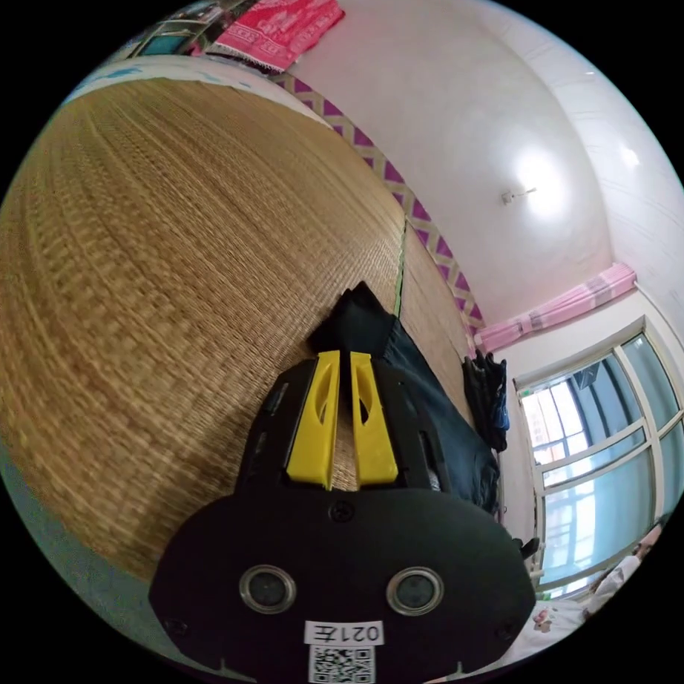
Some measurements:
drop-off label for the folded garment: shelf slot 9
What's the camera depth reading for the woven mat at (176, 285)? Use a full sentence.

In camera coordinates, the woven mat at (176, 285) has a depth of 0.14 m.

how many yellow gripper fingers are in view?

There are two yellow gripper fingers.

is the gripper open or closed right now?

It's slightly open, with a narrow gap between the fingers.

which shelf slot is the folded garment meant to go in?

slot 9

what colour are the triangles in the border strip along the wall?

The triangles are purple.

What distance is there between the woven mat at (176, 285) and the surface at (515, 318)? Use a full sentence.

From the woven mat at (176, 285) to the surface at (515, 318) it is 2.63 m.

